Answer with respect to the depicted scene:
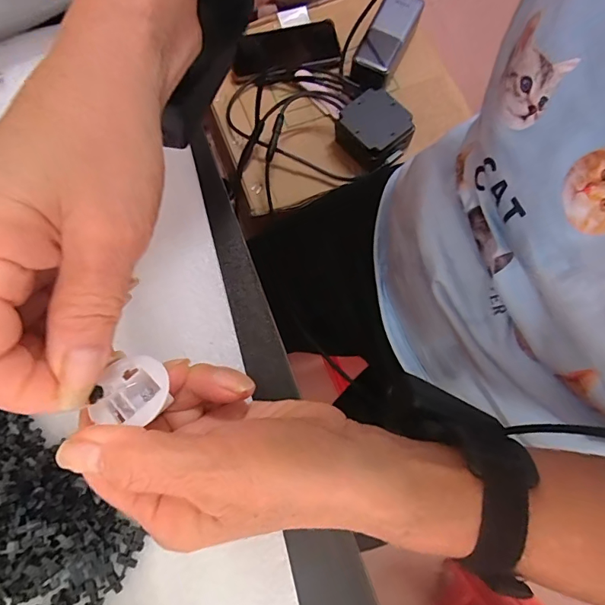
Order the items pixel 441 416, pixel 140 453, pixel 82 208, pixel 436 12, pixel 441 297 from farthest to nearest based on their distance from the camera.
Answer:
pixel 436 12 > pixel 441 297 > pixel 441 416 > pixel 140 453 > pixel 82 208

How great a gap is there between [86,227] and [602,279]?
222 mm

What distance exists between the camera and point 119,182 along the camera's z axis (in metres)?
0.141

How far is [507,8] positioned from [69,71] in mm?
1436

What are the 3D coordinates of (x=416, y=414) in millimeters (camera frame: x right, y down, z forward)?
(65, 64, 252)

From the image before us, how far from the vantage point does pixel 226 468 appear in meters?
0.157

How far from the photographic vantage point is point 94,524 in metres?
0.220

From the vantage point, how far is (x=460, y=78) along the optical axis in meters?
1.256

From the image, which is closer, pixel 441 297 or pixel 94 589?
pixel 94 589

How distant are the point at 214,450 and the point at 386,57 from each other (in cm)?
60.7

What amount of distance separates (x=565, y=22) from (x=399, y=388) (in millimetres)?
205

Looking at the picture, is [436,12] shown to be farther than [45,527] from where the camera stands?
Yes

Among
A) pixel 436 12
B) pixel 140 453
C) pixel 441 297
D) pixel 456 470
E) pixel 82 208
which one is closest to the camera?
pixel 82 208

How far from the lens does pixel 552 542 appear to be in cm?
19.4

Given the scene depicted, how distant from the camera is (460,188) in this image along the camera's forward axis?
1.045ft

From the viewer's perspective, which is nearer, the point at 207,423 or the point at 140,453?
the point at 140,453

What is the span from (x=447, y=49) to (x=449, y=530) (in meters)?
1.355

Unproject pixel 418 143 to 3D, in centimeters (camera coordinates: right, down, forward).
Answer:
(16.0, -22.0, 60.5)

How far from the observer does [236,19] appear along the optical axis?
0.194 m

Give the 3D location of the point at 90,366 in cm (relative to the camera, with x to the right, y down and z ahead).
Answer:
(-7.5, 2.3, 15.4)

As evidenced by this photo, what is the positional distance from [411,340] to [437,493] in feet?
0.682

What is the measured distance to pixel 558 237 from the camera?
231 millimetres

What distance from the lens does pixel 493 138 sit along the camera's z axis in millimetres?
253
